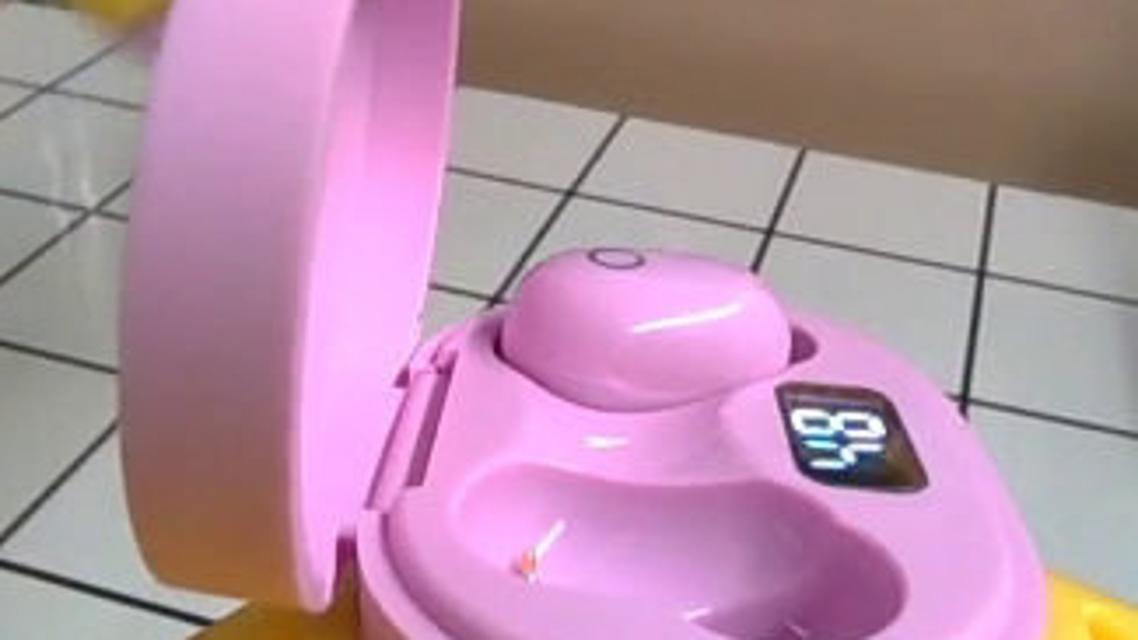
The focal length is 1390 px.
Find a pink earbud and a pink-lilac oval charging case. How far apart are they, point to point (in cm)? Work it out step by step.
Pink earbud: at (618, 326), depth ≈ 9.3 cm
Pink-lilac oval charging case: at (698, 568), depth ≈ 7.9 cm
Gap across the image ≈ 1.3 cm
Depth gap = 9.3 - 7.9 = 1.4 cm
Distance = √(gap across the image² + depth gap²) = √(1.3² + 1.4²) = 1.9 cm
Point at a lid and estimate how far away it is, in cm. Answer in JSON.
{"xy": [299, 96], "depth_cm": 5.9}
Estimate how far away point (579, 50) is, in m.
0.818
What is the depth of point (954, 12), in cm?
75.3
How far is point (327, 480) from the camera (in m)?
0.078
